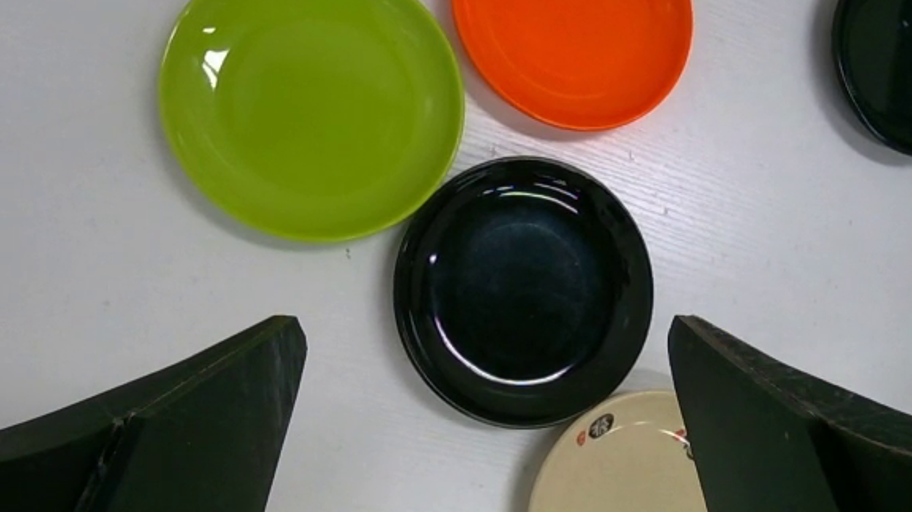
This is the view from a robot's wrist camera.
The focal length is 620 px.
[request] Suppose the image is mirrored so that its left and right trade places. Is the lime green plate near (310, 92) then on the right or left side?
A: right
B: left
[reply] A
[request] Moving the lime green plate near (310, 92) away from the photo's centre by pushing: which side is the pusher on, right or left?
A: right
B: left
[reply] A
